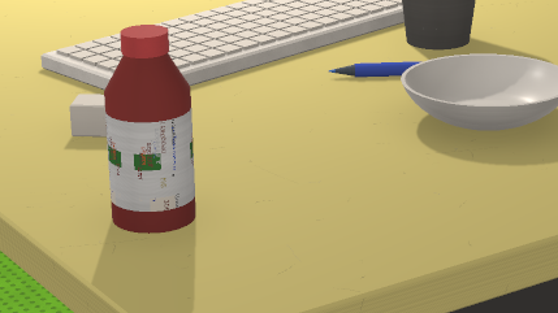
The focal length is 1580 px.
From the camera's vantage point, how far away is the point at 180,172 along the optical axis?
39.07 inches

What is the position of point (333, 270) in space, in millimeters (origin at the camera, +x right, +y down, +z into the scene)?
(33, 68, 940)

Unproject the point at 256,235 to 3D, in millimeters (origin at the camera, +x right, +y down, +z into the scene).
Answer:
(-14, 50, 992)

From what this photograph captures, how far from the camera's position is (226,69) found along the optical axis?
130.0 centimetres

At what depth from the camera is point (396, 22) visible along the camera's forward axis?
1.429 meters

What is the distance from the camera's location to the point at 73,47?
133.1cm

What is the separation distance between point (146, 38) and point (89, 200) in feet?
0.464

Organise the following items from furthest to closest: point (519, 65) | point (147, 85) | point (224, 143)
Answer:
1. point (519, 65)
2. point (224, 143)
3. point (147, 85)

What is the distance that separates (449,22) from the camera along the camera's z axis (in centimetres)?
134.7

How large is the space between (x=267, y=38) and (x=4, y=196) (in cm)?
35.5

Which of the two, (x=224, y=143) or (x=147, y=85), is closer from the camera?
(x=147, y=85)

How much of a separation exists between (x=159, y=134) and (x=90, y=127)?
20.2 cm

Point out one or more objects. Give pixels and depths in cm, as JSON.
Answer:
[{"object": "bowl", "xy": [487, 88], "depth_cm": 122.8}, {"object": "marker", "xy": [375, 69], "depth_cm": 128.5}, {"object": "keyboard", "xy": [249, 31], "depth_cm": 136.3}]

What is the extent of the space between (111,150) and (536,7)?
0.612 m

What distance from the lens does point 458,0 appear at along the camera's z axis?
1.341m

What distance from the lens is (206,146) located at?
114.7 cm

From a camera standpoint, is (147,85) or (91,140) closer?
(147,85)

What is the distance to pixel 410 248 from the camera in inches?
38.13
